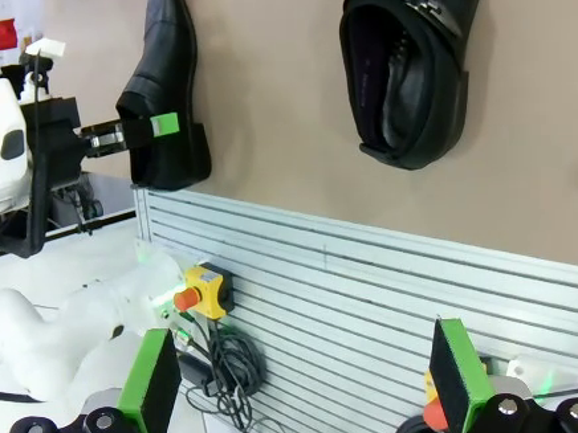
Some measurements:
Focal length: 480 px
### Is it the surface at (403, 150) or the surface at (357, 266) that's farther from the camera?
The surface at (357, 266)

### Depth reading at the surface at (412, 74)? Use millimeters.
362 mm

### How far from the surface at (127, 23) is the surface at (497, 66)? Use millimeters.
540 mm

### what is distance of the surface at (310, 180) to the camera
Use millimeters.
506 mm

